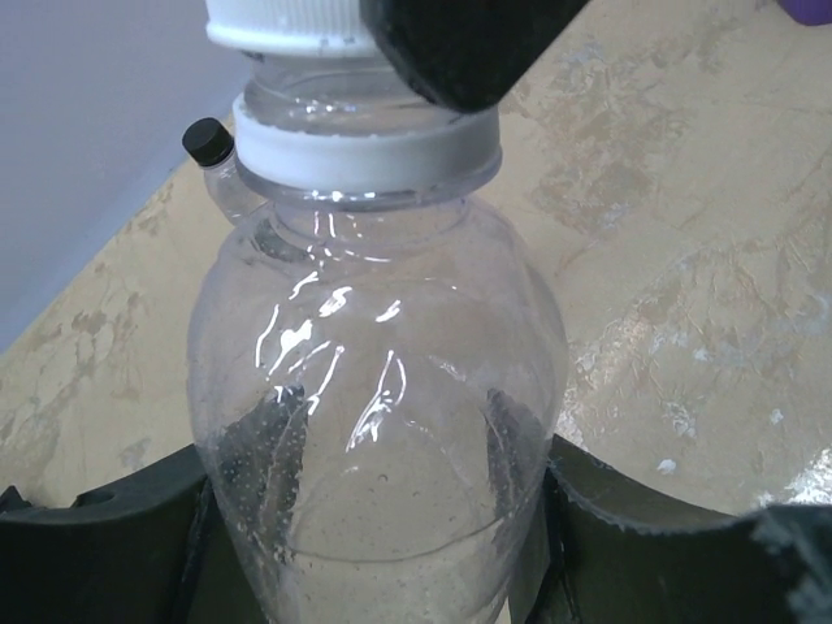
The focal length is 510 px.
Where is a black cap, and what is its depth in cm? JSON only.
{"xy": [209, 143], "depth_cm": 33.2}
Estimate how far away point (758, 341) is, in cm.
31.9
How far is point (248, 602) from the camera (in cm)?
9.8
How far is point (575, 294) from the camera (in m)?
0.371
